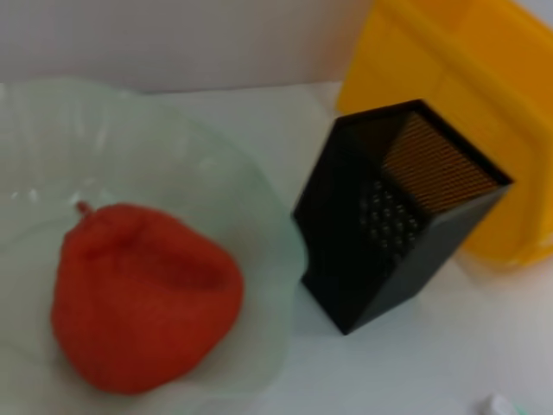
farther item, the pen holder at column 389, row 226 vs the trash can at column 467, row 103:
The trash can
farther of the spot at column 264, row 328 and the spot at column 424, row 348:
The spot at column 424, row 348
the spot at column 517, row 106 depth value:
314 mm
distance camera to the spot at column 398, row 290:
299 mm
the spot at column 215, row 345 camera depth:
243 mm
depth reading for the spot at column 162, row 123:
313 mm
